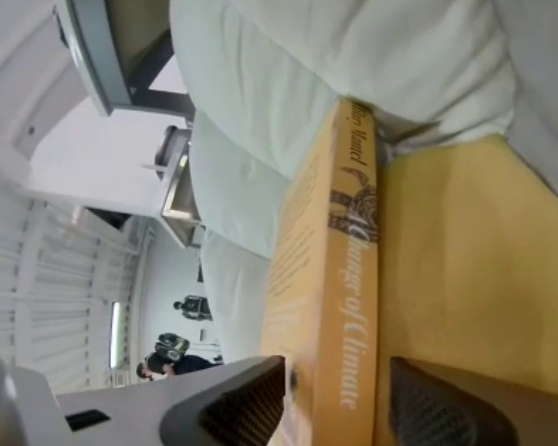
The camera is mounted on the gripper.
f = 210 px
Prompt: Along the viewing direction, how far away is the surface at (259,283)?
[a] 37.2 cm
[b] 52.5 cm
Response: [a] 37.2 cm

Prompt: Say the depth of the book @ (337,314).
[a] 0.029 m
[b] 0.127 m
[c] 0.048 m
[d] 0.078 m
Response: [d] 0.078 m

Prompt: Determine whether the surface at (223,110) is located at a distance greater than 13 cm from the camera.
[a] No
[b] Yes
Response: [b] Yes

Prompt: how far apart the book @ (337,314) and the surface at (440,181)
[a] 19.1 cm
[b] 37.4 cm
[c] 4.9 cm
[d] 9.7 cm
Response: [d] 9.7 cm

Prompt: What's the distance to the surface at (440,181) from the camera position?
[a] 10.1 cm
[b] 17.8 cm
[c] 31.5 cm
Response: [a] 10.1 cm

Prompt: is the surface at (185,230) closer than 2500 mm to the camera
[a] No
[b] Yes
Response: [b] Yes

